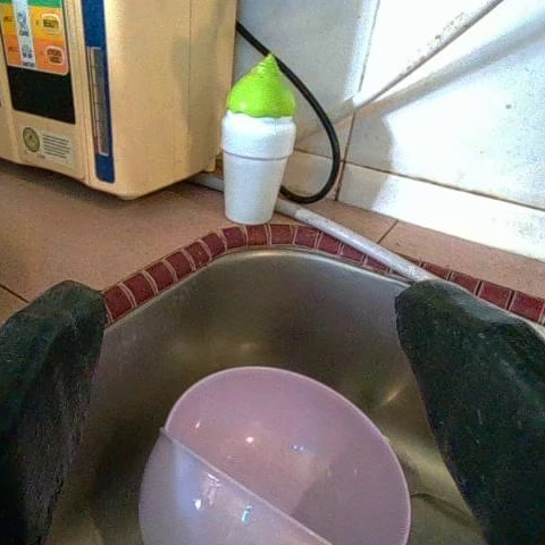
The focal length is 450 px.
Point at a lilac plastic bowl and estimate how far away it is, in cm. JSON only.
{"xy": [274, 428], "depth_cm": 28.6}
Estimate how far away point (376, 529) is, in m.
0.233
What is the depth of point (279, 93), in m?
0.301
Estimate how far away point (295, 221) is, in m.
0.354
